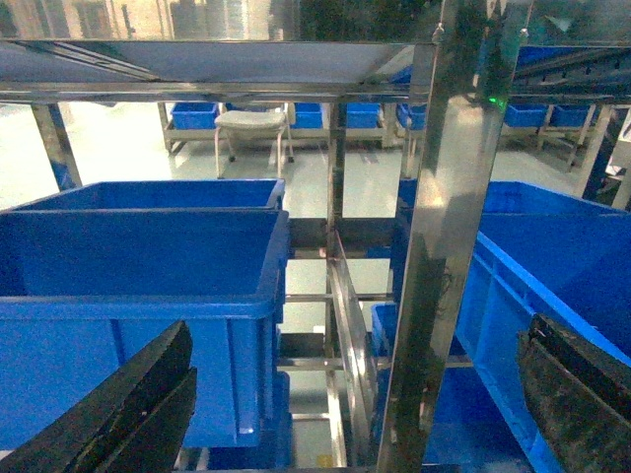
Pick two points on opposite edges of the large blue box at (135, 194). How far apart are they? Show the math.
Physical size ≈ 47.4 cm
Opposite edges: (51, 195), (283, 194)
Size in the image = √((283 - 51)² + (195 - 194)²) = 232 px
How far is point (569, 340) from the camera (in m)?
0.09
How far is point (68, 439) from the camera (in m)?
0.06
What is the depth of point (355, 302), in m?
0.70
